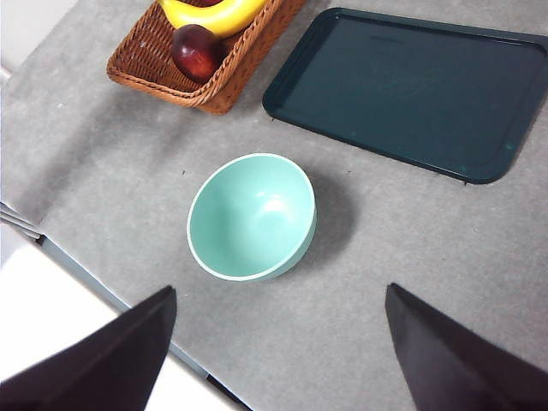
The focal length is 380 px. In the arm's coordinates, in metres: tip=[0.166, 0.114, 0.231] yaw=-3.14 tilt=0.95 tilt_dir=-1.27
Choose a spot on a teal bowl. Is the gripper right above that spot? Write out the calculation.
Teal bowl: pixel (253, 217)
Where the gripper would land: (385, 374)
Error right in the picture ≈ -0.108 m
Error up in the picture ≈ 0.144 m
Picture right, in the arm's axes = (cos(yaw), sin(yaw)) = (cos(-3.14), sin(-3.14)) = (-1.000, -0.002)
Picture up, in the arm's axes = (-sin(yaw), cos(yaw)) = (0.002, -1.000)
Move = error right * picture right + error up * picture up = -0.108 * (-1.000, -0.002) + 0.144 * (0.002, -1.000) = (0.108, -0.144) m
Target = tip + move = (0.166, 0.114) + (0.108, -0.144) = (0.274, -0.030) m
Length of the move = sqrt(0.108^2 + (-0.144)^2) = 0.180 m
Lined up (within 0.02 m)? 0.180 >= 0.02, so no
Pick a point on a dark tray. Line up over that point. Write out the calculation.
Dark tray: pixel (402, 86)
Where the gripper would land: (385, 374)
Error right in the picture ≈ 0.052 m
Error up in the picture ≈ 0.267 m
Picture right, in the arm's axes = (cos(yaw), sin(yaw)) = (cos(-3.14), sin(-3.14)) = (-1.000, -0.002)
Picture up, in the arm's axes = (-sin(yaw), cos(yaw)) = (0.002, -1.000)
Move = error right * picture right + error up * picture up = 0.052 * (-1.000, -0.002) + 0.267 * (0.002, -1.000) = (-0.051, -0.267) m
Target = tip + move = (0.166, 0.114) + (-0.051, -0.267) = (0.115, -0.153) m
Length of the move = sqrt((-0.051)^2 + (-0.267)^2) = 0.272 m
Lined up before the move (within 0.02 m)? 0.272 >= 0.02, so no
